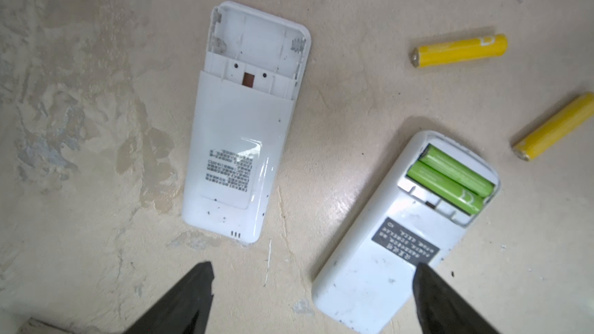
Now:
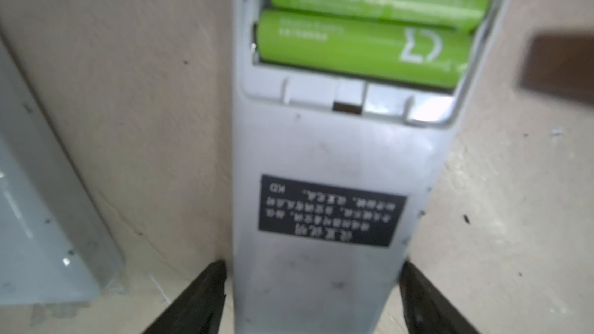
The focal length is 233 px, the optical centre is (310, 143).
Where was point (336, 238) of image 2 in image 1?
[402, 256]
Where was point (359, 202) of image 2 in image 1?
[420, 244]
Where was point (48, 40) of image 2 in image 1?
[310, 121]
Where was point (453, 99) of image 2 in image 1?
[470, 218]
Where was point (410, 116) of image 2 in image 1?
[452, 217]
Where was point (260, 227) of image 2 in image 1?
[372, 238]
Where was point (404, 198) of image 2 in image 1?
[438, 249]
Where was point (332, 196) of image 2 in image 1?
[410, 237]
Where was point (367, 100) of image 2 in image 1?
[439, 205]
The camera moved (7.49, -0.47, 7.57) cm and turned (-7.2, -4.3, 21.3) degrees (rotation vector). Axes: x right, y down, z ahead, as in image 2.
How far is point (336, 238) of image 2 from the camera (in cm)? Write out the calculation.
In image 1: (402, 256)
Lens distortion: small, but non-square pixels can throw off triangulation
Estimated depth ≈ 6.5 cm
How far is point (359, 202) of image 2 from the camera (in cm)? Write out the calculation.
In image 1: (420, 244)
Lens distortion: small, but non-square pixels can throw off triangulation
Estimated depth ≈ 6.0 cm
